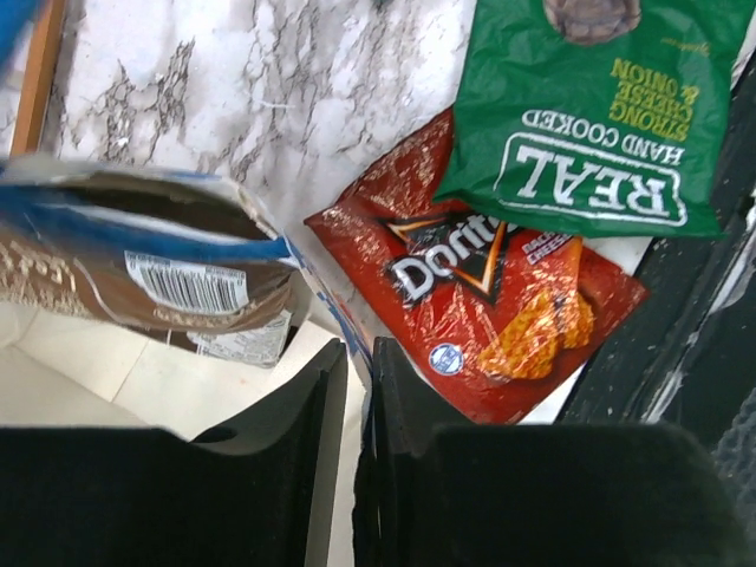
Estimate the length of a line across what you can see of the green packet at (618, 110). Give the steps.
Real span ~ 19.0 cm
Edge pixels: (460, 86), (725, 127)
Span in the image = sqrt((725 - 460)**2 + (127 - 86)**2) = 268 px
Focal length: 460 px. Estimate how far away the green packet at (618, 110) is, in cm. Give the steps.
Distance = focal length * real span / span in the image = 460 * 19.0 / 268 = 32.6 cm
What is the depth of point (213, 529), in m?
0.04
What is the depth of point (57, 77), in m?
0.34
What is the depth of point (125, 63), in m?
0.34
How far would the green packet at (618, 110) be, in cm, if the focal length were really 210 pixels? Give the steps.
Distance = focal length * real span / span in the image = 210 * 19.0 / 268 = 14.9 cm
